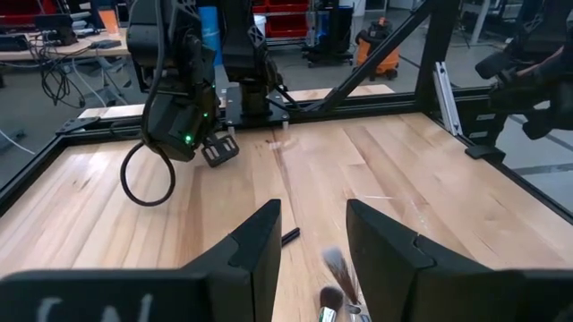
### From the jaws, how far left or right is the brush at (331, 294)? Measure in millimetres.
right by 30 millimetres

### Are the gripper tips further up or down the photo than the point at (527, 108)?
down

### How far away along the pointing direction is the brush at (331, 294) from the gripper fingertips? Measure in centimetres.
12.2 centimetres

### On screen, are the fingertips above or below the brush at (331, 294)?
above

